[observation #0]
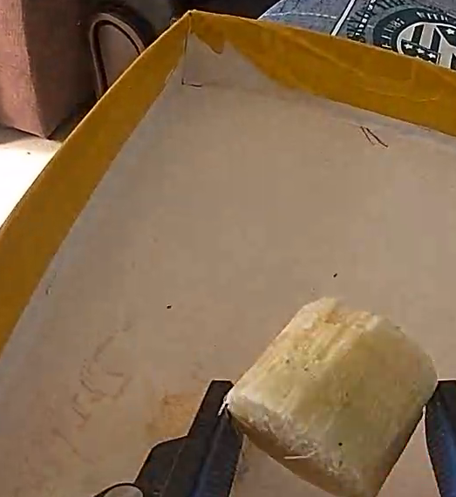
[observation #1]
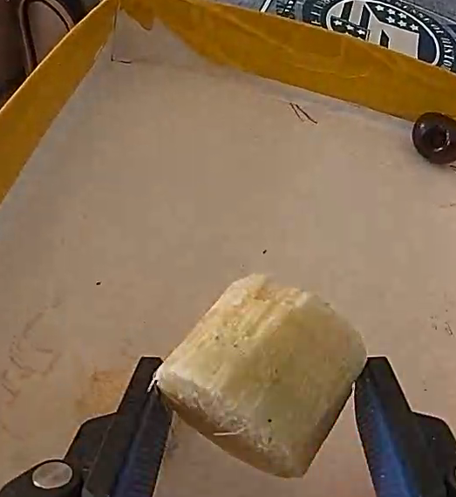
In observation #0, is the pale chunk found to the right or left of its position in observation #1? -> right
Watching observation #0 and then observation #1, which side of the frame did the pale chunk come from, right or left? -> right
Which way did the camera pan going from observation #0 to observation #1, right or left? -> right
